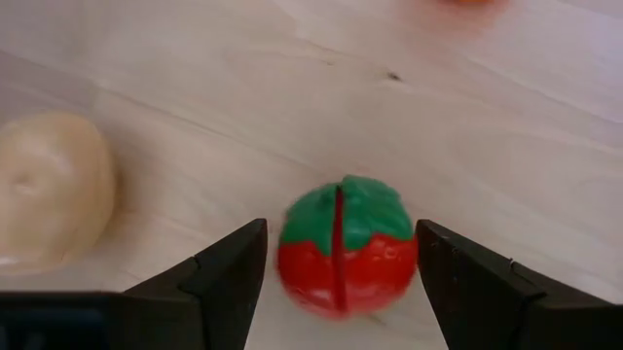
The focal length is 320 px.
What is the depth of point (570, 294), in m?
0.059
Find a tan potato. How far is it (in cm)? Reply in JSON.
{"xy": [56, 173], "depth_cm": 10.2}
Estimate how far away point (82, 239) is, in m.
0.111
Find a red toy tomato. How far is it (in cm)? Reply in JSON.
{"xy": [347, 258], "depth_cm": 8.7}
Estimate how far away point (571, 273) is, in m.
0.115
